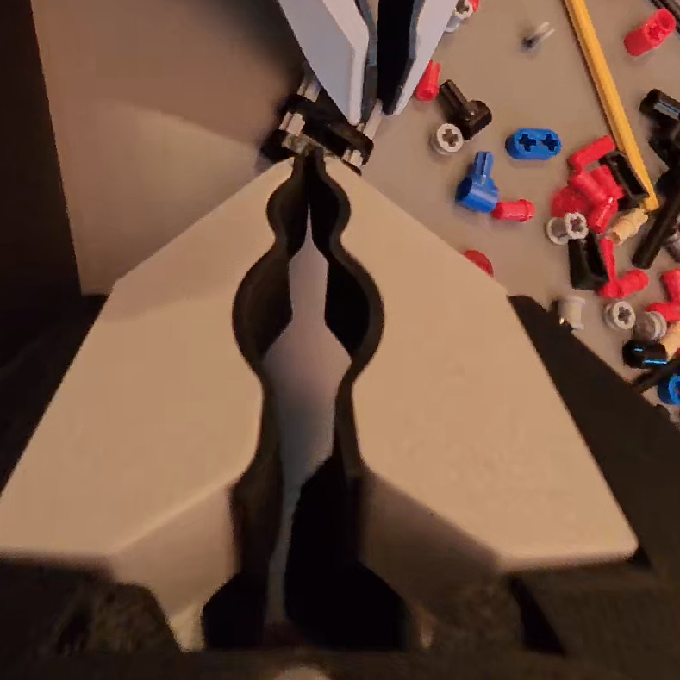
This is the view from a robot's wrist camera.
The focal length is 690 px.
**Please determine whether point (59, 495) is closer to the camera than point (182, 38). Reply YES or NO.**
YES.

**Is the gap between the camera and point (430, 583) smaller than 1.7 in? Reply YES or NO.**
NO.

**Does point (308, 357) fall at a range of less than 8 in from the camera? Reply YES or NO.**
YES.

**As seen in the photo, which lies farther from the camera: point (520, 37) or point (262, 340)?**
point (520, 37)

